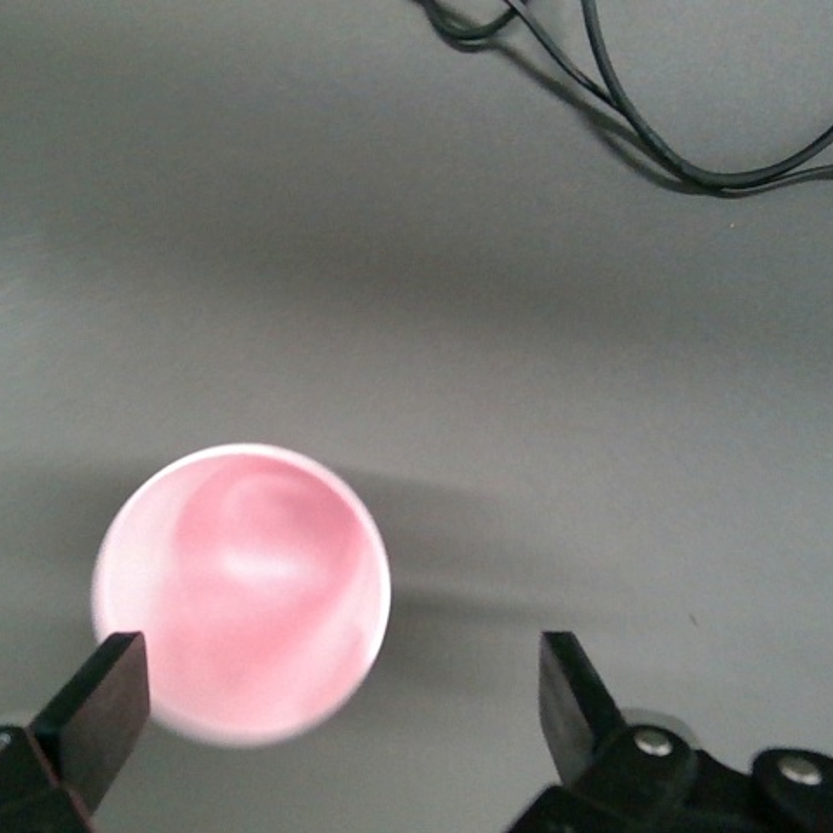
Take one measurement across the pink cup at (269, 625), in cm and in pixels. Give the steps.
Actual span ≈ 8.8 cm
Edge pixels: (163, 471), (330, 714)
Span in the image = sqrt((330 - 163)^2 + (714 - 471)^2) = 295 px
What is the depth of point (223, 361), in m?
0.256
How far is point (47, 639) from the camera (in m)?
0.256
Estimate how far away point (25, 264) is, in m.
0.255
